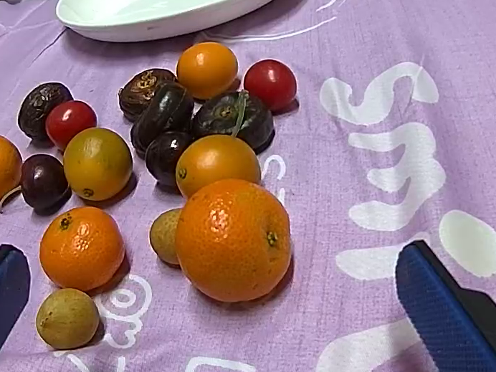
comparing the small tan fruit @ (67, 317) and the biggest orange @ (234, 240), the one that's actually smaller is the small tan fruit.
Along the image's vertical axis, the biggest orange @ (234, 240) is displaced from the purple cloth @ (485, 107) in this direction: down.
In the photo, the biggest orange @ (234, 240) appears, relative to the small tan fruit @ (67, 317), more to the right.
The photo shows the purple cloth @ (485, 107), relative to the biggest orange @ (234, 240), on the right.
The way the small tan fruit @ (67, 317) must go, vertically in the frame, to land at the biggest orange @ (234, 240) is up.
